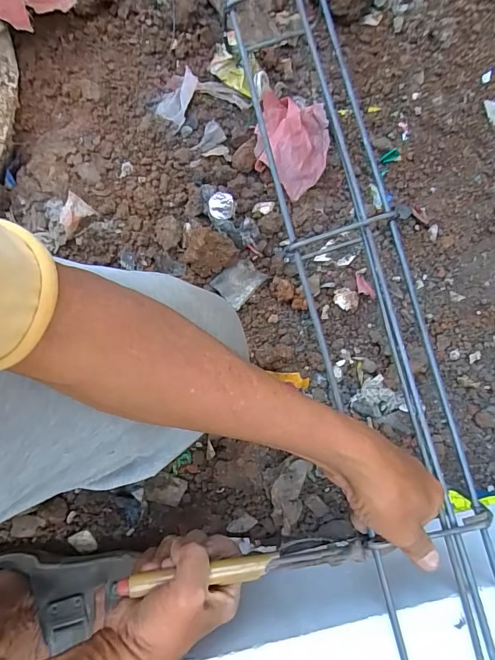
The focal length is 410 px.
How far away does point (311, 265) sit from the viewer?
2.110 feet

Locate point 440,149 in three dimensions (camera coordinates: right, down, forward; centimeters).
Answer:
(32.2, -30.2, 68.4)

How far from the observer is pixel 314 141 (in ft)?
2.16

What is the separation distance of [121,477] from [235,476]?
206 mm

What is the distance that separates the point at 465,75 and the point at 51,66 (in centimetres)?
68.4

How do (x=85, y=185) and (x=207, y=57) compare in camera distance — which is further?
(x=207, y=57)

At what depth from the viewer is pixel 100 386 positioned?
0.910 feet

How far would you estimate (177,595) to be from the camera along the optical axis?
0.33 m

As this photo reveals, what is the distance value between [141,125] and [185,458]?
51.0 cm

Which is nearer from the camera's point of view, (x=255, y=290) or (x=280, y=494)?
(x=280, y=494)

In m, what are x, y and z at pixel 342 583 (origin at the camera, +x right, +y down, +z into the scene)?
(0.105, 0.280, 0.453)

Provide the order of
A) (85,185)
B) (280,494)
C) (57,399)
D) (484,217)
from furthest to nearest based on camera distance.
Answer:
(484,217) > (85,185) > (280,494) > (57,399)

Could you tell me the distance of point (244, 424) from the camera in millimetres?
299

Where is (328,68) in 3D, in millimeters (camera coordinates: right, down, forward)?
(142, -459, 718)

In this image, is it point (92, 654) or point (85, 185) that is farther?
point (85, 185)

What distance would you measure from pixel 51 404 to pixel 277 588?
337 millimetres

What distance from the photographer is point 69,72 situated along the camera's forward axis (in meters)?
0.64

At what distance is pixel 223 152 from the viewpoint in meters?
0.66

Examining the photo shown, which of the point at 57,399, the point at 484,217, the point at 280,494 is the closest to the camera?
the point at 57,399

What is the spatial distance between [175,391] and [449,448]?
0.48m

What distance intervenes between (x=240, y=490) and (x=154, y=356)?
36.5cm

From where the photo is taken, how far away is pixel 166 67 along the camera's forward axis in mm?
662

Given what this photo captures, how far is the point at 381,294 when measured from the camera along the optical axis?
41.6 cm
